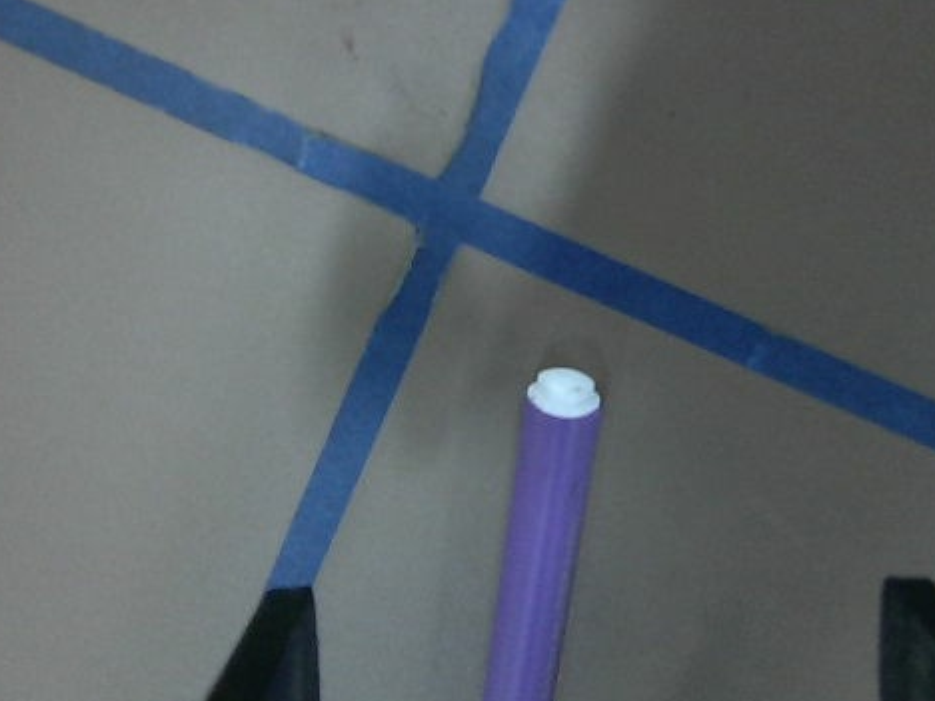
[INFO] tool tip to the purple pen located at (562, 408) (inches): 1.6
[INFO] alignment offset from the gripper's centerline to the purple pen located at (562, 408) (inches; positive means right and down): [-0.2, -1.1]
